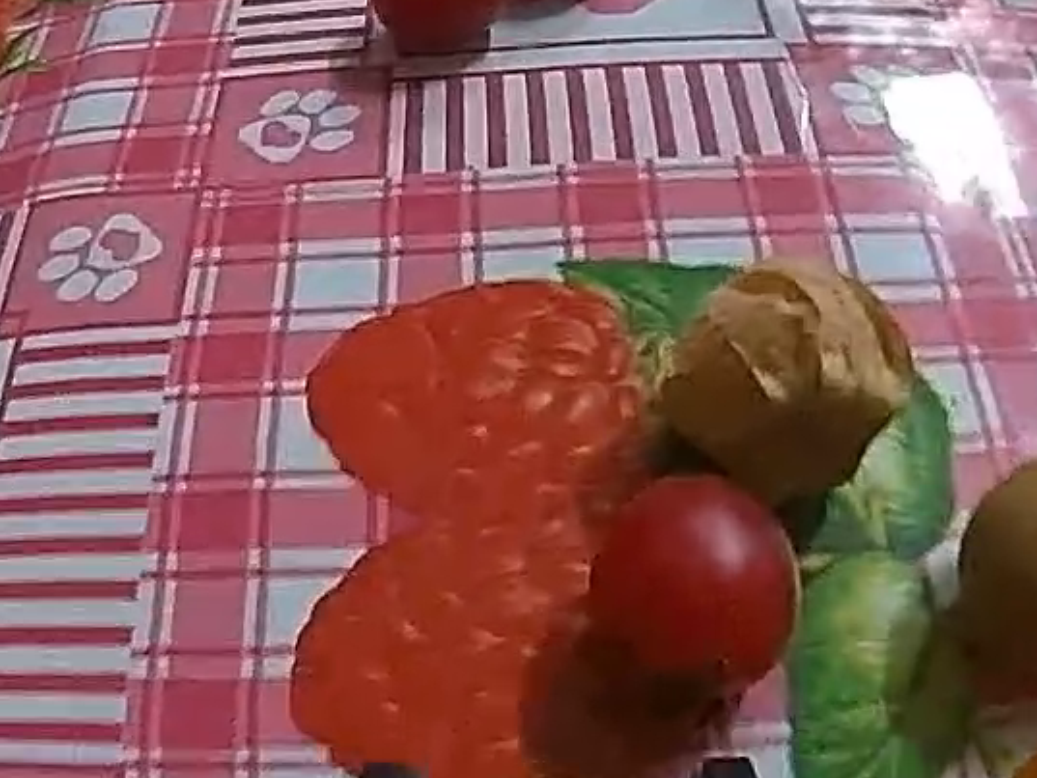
Is the red tomato near (x=692, y=576) narrow enough to fit between the fingers when they open to 1 cm? (yes/no)

no

Picture the camera frozen in place: which way must the red tomato near (x=692, y=576) move to reach the horizontal centre of the image?

left

